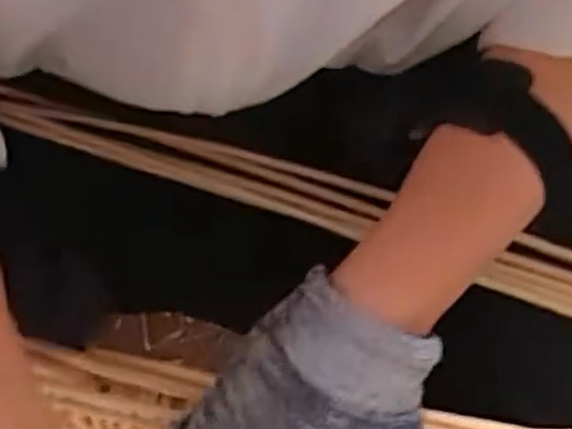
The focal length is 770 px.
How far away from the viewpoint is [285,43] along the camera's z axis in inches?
11.78

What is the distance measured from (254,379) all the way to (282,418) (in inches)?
0.76

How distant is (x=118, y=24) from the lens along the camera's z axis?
31.0cm

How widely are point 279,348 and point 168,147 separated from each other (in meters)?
0.161

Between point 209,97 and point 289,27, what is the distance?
58mm

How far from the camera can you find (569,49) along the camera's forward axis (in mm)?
311

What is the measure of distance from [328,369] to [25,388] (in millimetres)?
101

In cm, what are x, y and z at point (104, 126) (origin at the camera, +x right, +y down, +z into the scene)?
(-9.5, -4.8, 41.8)

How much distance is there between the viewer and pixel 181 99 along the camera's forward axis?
1.116 feet

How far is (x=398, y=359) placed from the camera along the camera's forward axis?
11.21 inches

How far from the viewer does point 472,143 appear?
0.305m

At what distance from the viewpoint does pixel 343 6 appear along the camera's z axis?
28.6 centimetres

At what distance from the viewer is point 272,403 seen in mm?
286

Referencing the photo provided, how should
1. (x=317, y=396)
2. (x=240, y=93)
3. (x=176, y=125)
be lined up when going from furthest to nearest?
(x=176, y=125), (x=240, y=93), (x=317, y=396)

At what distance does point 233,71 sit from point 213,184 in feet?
0.330

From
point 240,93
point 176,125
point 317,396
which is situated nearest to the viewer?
point 317,396

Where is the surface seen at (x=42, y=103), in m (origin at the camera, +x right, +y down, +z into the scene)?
(-0.127, -0.059, 0.417)

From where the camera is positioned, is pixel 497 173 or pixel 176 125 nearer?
pixel 497 173

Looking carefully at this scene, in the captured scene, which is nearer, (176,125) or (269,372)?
(269,372)

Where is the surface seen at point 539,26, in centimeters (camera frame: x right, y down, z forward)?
(10.6, -7.9, 31.2)

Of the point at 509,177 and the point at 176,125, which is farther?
the point at 176,125

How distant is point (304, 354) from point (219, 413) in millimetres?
45

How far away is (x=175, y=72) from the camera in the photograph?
0.327 m
